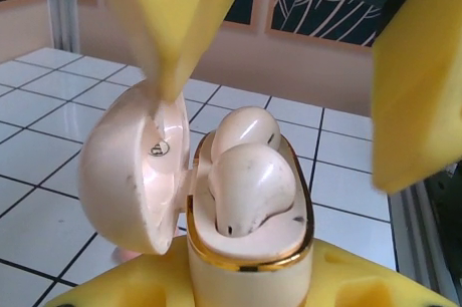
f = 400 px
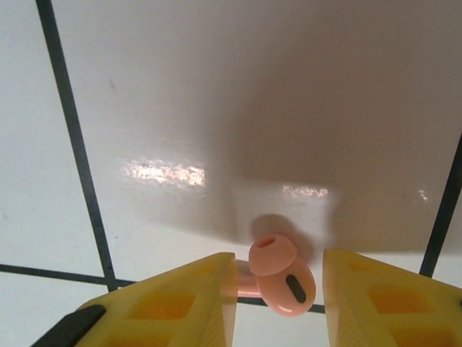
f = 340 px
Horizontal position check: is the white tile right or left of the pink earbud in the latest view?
Left
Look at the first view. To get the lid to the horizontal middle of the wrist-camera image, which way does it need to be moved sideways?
Right
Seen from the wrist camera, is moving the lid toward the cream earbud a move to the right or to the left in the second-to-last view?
Right
